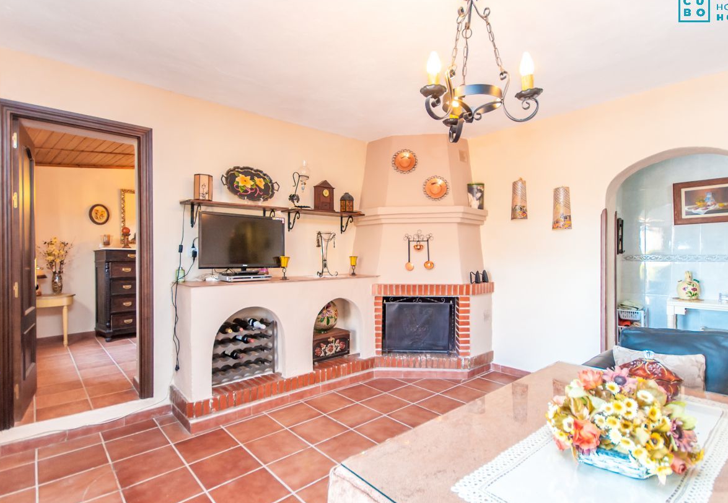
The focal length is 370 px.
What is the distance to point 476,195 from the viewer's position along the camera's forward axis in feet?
13.2

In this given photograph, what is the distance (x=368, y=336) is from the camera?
378 centimetres

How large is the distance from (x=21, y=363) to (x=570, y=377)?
11.3 feet

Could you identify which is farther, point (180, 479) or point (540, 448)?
point (180, 479)

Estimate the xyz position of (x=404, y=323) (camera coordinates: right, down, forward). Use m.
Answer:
(0.42, 0.77, 3.90)

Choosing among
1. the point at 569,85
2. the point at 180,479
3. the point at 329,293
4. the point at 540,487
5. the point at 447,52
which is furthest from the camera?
the point at 329,293

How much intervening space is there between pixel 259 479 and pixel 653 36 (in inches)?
135

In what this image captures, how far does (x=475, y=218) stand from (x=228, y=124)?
2581 mm

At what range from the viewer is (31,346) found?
2848 mm

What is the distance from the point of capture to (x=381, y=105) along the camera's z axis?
3.25 metres

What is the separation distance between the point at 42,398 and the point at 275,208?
234 cm

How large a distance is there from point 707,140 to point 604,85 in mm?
823

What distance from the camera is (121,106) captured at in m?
2.74

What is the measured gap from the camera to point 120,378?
132 inches

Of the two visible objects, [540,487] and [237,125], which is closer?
[540,487]

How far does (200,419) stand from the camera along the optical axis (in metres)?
2.64

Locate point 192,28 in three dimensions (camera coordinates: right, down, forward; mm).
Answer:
(-971, -1267, 2145)

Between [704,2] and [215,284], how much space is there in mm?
3348

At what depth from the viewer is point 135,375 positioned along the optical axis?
3.30 metres

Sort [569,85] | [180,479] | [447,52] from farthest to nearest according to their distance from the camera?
[569,85]
[447,52]
[180,479]

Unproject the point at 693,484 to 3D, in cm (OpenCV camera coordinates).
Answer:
(89, 63, 99)

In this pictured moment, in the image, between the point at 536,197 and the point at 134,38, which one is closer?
the point at 134,38

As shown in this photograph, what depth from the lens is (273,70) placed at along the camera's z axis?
8.64ft
